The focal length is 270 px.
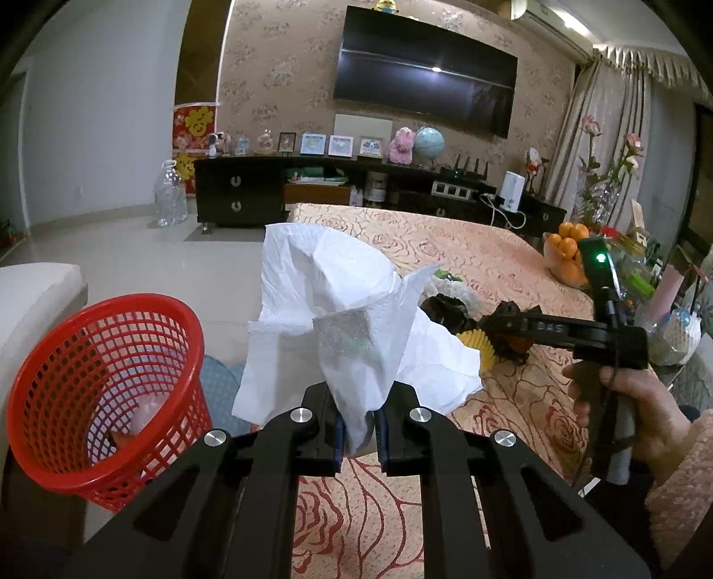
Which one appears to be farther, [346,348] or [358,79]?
[358,79]

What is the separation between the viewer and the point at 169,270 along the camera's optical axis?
1073 mm

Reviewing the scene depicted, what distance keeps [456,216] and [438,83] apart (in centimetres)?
90.9

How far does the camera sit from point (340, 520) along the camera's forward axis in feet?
0.452

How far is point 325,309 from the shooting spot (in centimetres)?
12.1

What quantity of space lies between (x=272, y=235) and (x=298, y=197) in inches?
55.19

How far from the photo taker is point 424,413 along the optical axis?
0.256ft

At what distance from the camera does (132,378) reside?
220mm

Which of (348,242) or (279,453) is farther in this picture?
(348,242)

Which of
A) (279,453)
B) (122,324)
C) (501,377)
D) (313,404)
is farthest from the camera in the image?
(501,377)

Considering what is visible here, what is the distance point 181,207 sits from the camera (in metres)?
1.515

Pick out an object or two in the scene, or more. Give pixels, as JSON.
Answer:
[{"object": "large white paper tissue", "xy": [330, 312]}, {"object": "red mesh basket", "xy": [103, 392]}, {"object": "white seat", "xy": [36, 293]}]

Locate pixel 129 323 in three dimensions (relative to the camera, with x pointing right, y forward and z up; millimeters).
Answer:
(-231, 210, -27)

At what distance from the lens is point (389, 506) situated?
151 millimetres

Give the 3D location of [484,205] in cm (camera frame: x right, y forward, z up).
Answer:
(74.3, 143.2, 52.9)

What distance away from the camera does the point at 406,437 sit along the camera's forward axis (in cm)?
7.3

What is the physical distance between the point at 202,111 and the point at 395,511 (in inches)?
81.45

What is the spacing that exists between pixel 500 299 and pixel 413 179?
3.942ft
